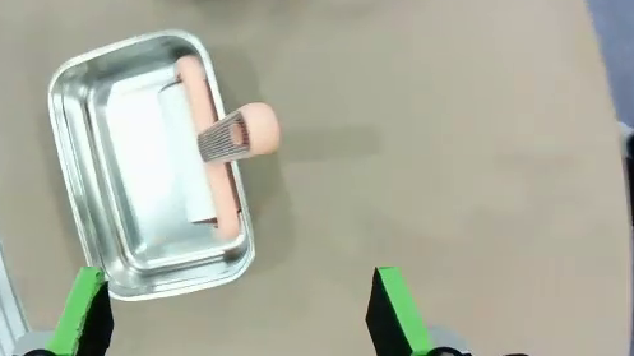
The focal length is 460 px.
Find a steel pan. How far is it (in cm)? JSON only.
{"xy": [115, 218], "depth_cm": 37.1}
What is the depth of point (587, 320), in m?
0.34
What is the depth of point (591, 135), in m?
0.34
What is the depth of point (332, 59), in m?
0.36
